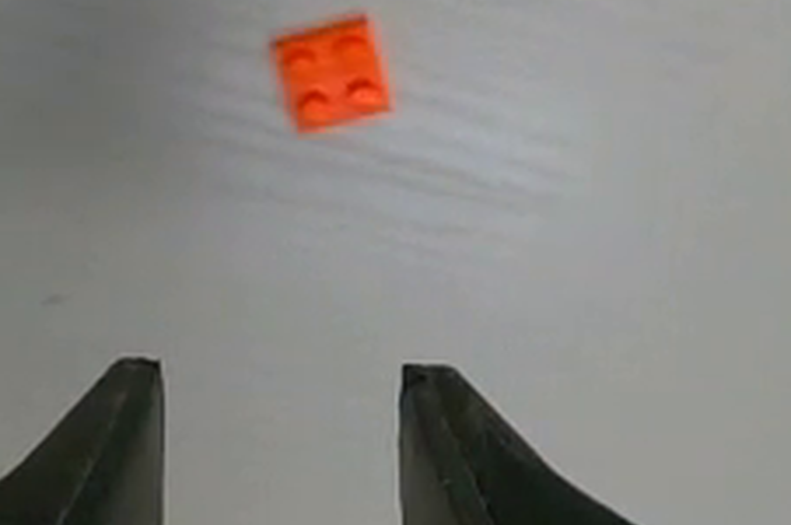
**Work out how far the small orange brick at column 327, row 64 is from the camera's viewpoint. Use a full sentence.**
The small orange brick at column 327, row 64 appears at a camera distance of 220 mm.

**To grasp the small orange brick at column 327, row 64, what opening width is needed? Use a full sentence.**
To fit around the small orange brick at column 327, row 64, the fingers should spread 16 mm.

